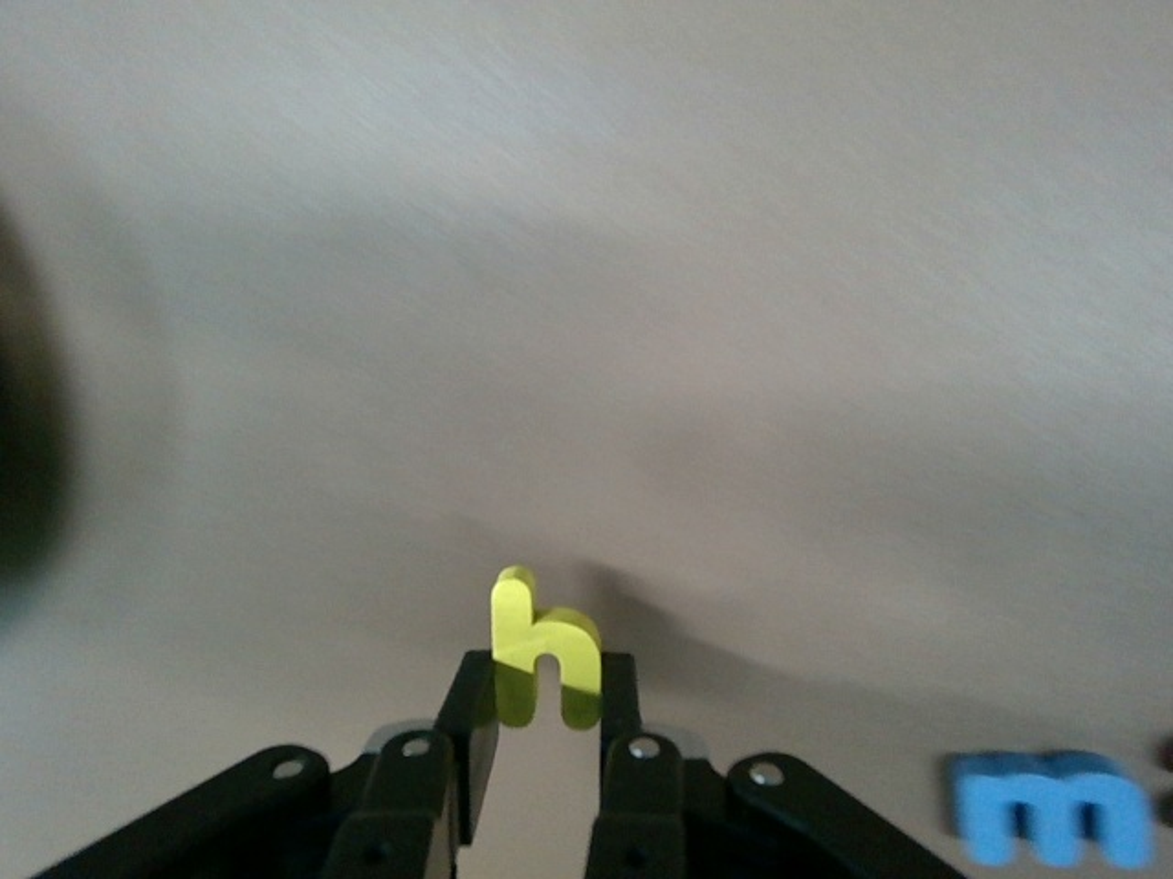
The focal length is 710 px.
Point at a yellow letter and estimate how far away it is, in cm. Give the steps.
Pixel: (526, 632)
Edge pixels: (493, 647), (600, 647)
Span in the image = 600 - 493 = 107 px
Real span ≈ 2.3 cm
Depth = focal length × real span / span in the image = 710 × 2.3 / 107 = 15.3 cm
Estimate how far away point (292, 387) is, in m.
0.19
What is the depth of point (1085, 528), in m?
0.15
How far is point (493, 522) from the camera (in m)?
0.18
